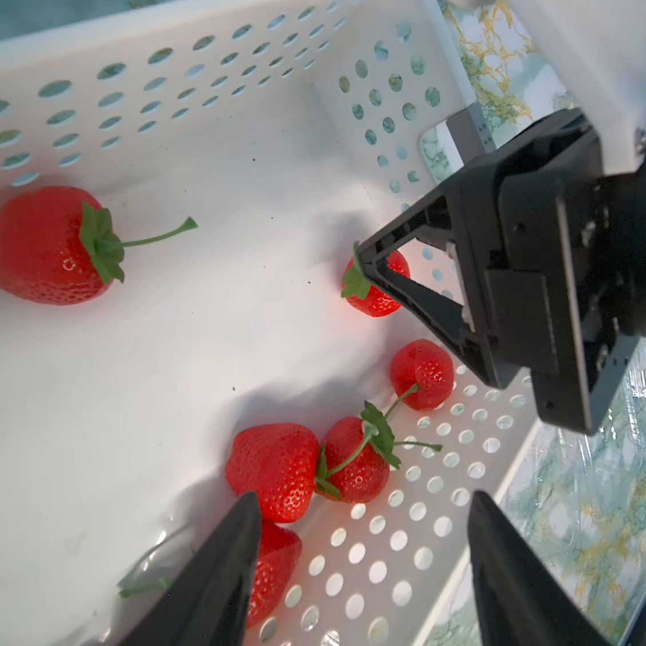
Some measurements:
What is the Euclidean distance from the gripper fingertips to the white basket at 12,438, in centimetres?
roughly 13.5 centimetres

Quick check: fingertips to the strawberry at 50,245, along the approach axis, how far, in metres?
roughly 0.062 metres

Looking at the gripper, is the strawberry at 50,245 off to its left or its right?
left

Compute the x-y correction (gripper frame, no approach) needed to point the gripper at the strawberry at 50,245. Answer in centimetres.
left: 10.4 centimetres, up: 4.4 centimetres

